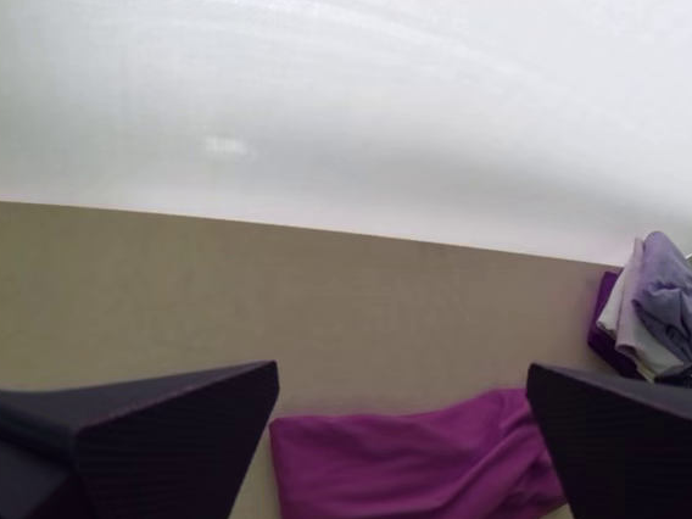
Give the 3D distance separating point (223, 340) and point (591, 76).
It comes to 468 millimetres.

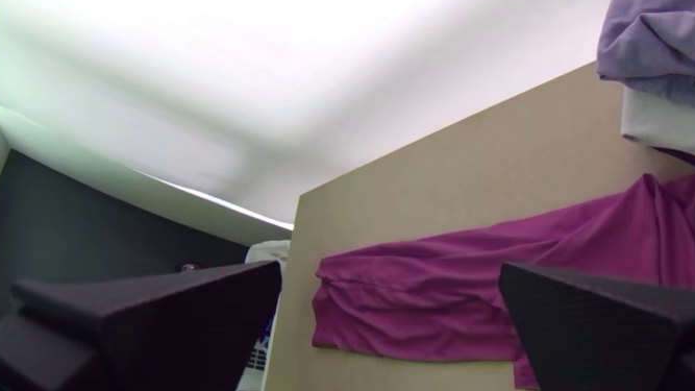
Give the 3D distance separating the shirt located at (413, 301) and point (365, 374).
It comes to 167 millimetres.

